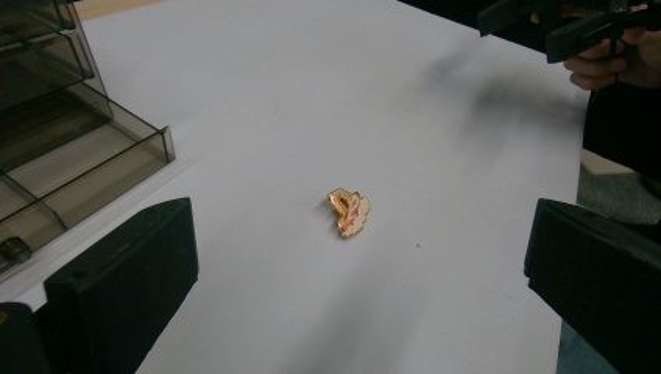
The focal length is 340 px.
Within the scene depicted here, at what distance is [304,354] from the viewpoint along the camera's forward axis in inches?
6.73

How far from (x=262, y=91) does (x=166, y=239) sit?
0.895ft

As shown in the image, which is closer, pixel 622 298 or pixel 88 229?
pixel 622 298

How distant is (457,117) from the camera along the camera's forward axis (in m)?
0.342

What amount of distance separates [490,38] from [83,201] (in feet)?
1.764

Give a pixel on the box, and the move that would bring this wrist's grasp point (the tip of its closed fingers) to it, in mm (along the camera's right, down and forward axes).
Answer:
(70, 147), offset (-194, -36, 125)

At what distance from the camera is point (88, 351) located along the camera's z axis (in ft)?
0.179

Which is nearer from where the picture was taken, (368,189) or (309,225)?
(309,225)

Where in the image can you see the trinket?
(349, 212)

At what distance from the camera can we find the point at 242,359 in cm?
16.5

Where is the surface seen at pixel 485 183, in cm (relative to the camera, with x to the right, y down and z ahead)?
(12.9, -0.4, 28.1)

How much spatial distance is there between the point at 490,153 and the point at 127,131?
11.87 inches

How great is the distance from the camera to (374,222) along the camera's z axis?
9.29 inches

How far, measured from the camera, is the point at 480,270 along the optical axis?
0.222 meters

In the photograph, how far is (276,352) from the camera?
16.9cm

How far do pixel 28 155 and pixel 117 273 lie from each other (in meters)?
0.232

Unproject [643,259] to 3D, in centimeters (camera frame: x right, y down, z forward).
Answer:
(5.6, 1.3, 6.1)

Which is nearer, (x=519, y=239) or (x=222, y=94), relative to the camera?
(x=519, y=239)

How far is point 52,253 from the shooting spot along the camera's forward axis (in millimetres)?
186
